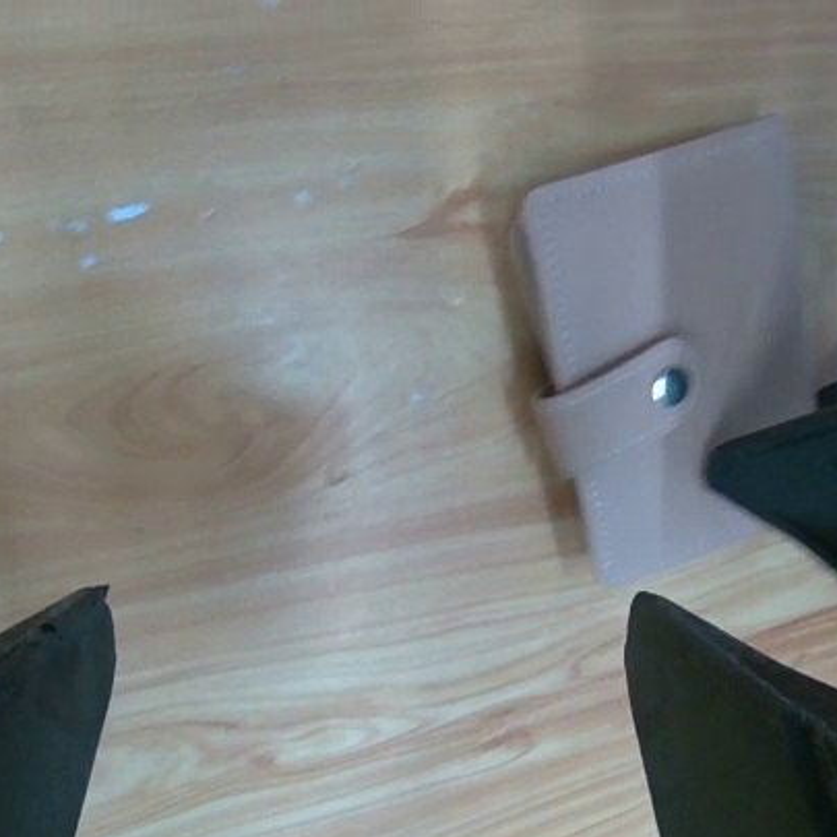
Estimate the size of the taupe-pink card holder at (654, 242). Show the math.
Real size ≈ 10.6 cm
Edge pixels: (645, 155), (700, 557)
Size in the image = √((700 − 645)² + (557 − 155)²) = 406 px
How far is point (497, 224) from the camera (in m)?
0.22
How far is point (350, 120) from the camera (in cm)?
19.9
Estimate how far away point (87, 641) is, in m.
0.13
